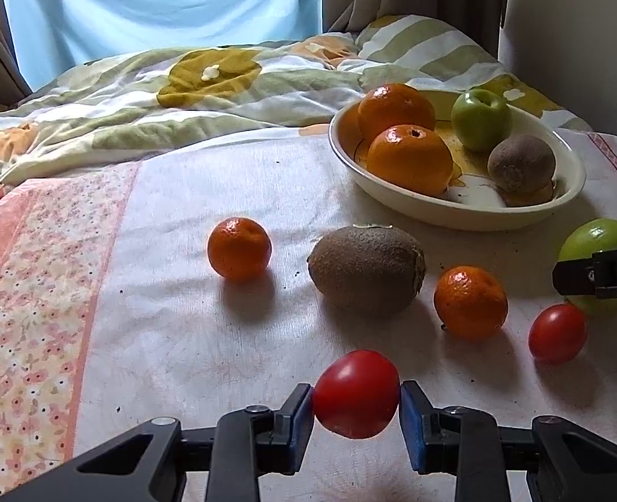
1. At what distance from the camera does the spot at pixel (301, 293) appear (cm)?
24.4cm
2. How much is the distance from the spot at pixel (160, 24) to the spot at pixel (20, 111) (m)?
0.579m
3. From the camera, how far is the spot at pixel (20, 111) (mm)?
1069mm
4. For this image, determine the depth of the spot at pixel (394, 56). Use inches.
42.5in
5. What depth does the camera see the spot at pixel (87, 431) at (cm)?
18.4cm
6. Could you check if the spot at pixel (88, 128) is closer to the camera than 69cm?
no
